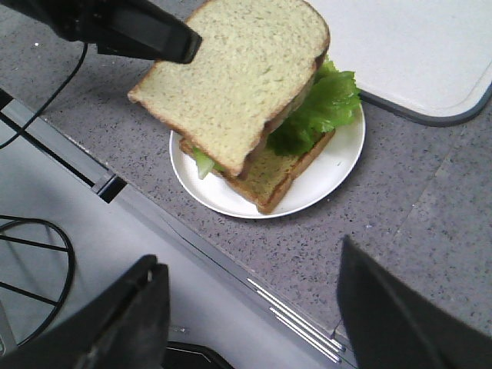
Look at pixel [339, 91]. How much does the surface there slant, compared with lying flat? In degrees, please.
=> 23
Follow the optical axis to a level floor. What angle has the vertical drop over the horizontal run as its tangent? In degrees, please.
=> 60
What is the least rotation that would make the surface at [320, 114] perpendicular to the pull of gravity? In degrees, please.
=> 32
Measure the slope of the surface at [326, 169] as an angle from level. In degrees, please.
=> 9
